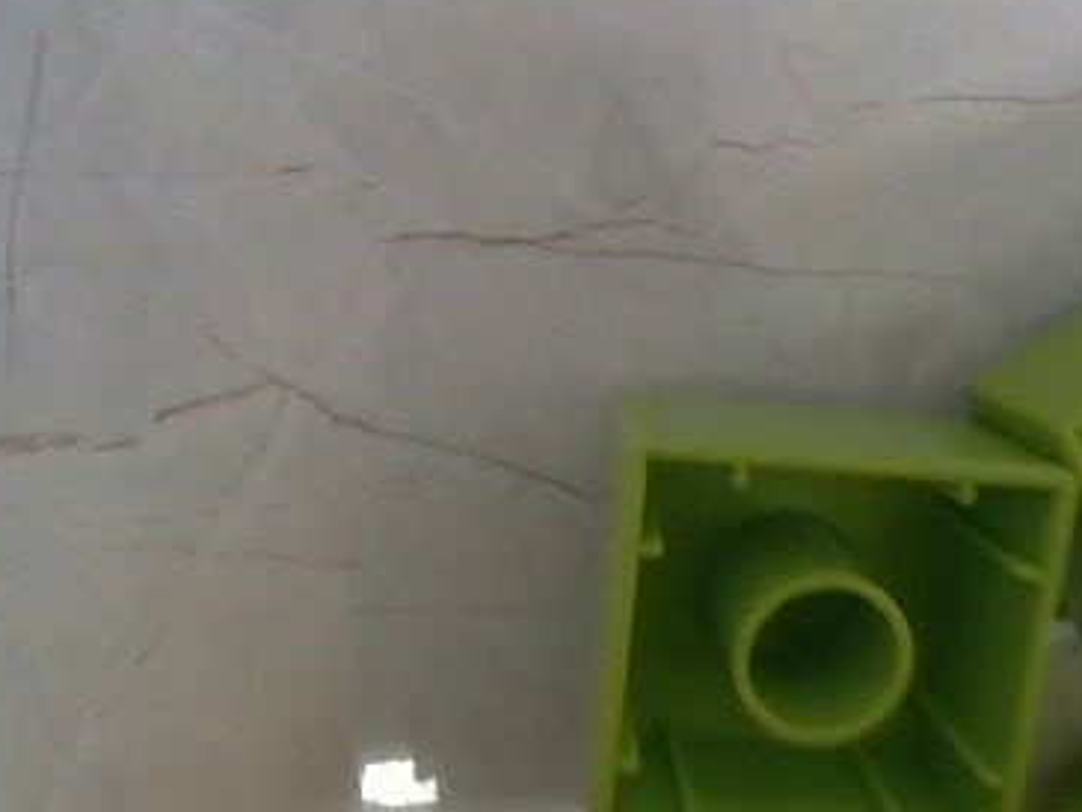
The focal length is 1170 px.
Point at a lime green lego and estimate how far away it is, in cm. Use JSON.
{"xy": [831, 573], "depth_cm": 8.4}
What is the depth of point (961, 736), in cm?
9.2
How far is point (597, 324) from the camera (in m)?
0.099
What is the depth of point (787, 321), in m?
0.101
